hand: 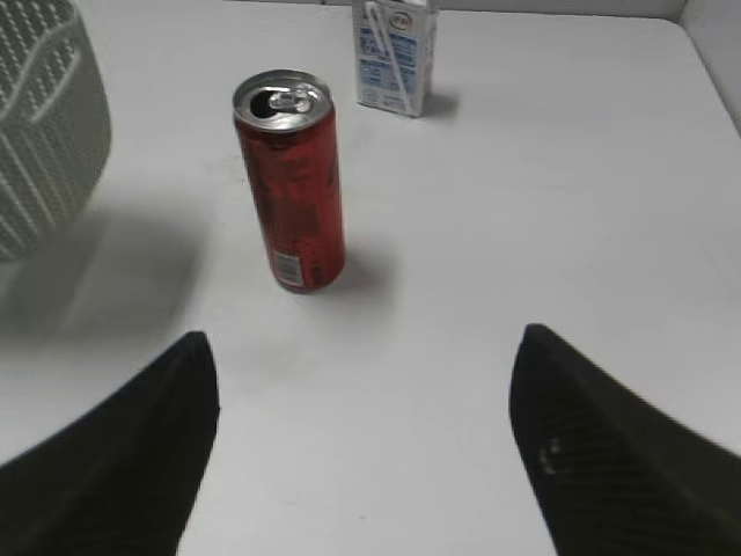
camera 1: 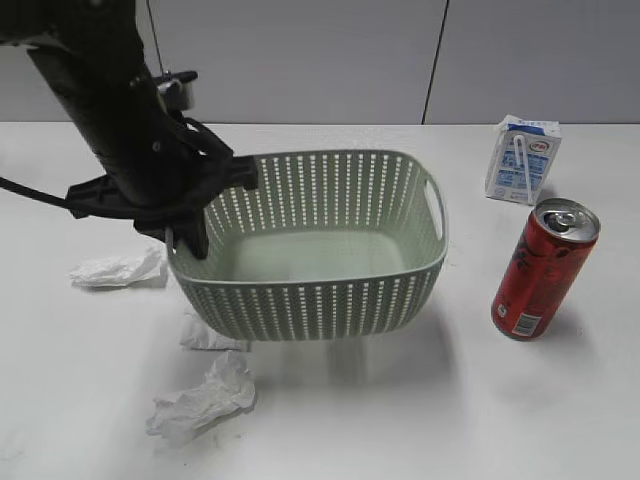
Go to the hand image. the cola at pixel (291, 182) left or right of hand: Left.
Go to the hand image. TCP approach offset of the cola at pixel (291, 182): 20.0 cm.
